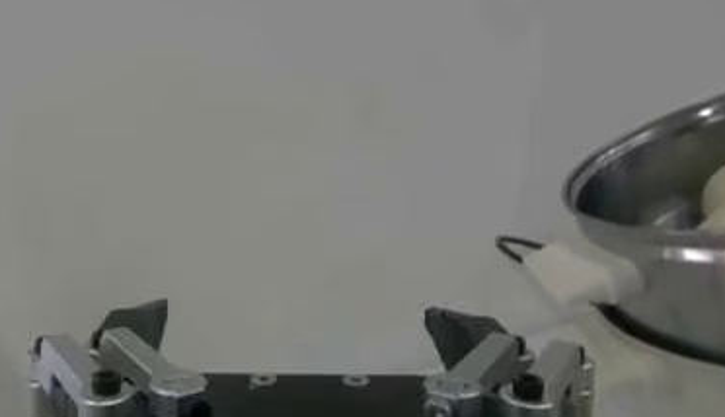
whether the point at 575,223 is farther from the viewer than the point at 227,117
(yes/no)
No.

What distance separates the point at 363,277 from the camera, in meters? No need to be exact. Reply in plain English.
The picture puts the point at 363,277 at a depth of 0.72 m.

how far is the point at 88,71 from the point at 227,117 in real life
In meters, please. No need to be exact. Reply in plain English.
Taking depth into account, the point at 227,117 and the point at 88,71 are 0.16 m apart.

What's the range from the camera to the point at 338,223, in meters? No need to be exact. Reply in plain English.
The camera sees the point at 338,223 at a depth of 0.71 m.

